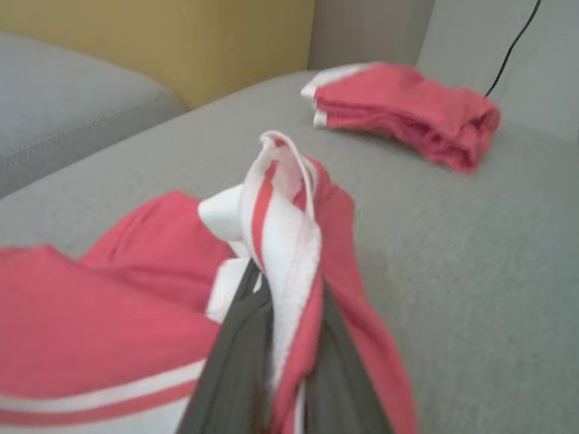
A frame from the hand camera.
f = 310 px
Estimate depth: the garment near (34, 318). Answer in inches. The garment near (34, 318) appears at a camera distance of 4.9 in.
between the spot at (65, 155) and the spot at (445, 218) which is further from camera Of the spot at (65, 155) and the spot at (445, 218), the more distant from the viewpoint is the spot at (65, 155).
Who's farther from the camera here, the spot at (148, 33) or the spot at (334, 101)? Between the spot at (148, 33) and the spot at (334, 101), the greater distance from the camera belongs to the spot at (148, 33).
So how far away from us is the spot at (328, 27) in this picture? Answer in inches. From the viewpoint of this photo, the spot at (328, 27) is 25.9 in away.
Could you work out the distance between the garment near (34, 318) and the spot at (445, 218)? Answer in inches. The Euclidean distance from the garment near (34, 318) to the spot at (445, 218) measures 9.6 in.
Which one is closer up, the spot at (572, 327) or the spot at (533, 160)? Checking the spot at (572, 327) against the spot at (533, 160), the one with less depth is the spot at (572, 327).
